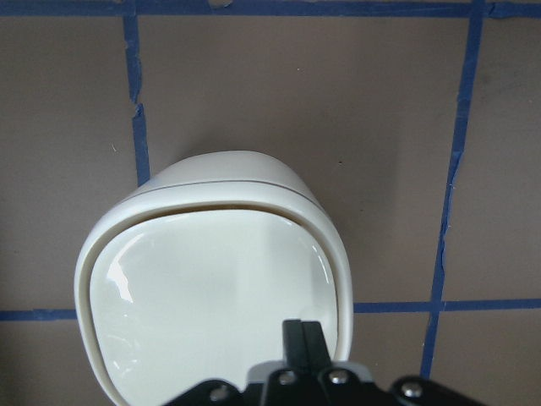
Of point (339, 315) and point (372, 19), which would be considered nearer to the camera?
point (339, 315)

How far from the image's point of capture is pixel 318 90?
283mm

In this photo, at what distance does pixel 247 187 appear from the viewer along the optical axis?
17.1 centimetres

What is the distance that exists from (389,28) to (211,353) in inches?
9.37

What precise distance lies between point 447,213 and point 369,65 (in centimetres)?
13.4

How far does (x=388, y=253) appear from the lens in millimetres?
323

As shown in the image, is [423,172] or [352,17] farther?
[423,172]

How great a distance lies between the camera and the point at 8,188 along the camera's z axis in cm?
29.4

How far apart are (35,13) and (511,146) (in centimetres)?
35.6

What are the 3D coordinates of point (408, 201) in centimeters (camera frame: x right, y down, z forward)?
(10.6, 0.1, 31.1)

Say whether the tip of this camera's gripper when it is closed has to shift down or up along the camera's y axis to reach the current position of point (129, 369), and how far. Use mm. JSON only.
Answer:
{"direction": "down", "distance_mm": 21}

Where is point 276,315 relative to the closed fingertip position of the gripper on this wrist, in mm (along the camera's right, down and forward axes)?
(-10, -6, 24)

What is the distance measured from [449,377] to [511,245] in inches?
5.43

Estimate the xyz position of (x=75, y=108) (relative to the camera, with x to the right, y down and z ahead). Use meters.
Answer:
(-0.143, -0.066, 0.279)

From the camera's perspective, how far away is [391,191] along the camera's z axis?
1.009ft

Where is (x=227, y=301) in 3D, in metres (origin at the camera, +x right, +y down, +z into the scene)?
(-0.022, 0.047, 0.180)

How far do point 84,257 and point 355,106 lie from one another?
0.679 ft

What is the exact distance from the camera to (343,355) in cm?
19.0

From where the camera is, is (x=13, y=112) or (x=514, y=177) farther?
(x=514, y=177)

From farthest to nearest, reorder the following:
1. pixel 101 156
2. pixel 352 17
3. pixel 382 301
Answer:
pixel 382 301 > pixel 101 156 > pixel 352 17

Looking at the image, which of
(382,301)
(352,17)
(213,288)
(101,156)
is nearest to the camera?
(213,288)

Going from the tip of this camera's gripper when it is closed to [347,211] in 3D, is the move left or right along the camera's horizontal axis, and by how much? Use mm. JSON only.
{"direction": "right", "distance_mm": 46}

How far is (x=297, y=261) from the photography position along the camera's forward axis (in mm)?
176

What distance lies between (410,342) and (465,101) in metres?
0.21

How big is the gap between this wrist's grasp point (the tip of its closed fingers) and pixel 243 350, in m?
0.04

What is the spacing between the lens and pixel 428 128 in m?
0.29

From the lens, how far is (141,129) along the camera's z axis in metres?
0.28
